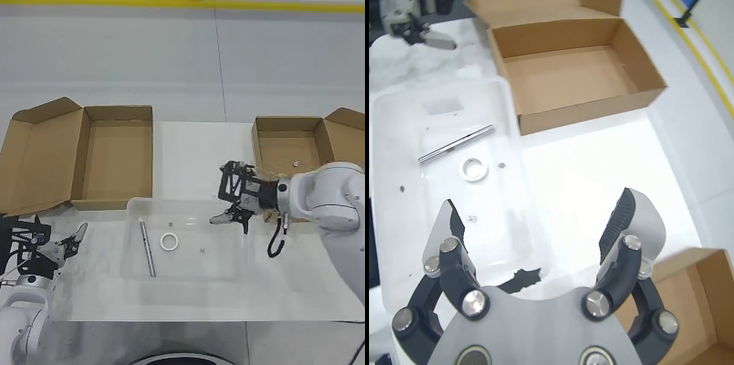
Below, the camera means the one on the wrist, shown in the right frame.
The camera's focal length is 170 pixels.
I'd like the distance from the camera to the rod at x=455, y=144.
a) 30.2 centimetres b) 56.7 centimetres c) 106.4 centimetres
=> a)
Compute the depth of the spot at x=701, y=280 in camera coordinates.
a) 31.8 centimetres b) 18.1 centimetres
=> a)
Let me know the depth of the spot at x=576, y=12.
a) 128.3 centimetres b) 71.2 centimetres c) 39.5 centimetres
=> c)
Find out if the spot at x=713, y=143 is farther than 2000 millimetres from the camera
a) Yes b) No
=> b)
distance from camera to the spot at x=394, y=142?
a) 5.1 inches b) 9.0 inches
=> b)
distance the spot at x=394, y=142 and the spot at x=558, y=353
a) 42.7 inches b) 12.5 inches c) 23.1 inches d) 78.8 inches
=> b)
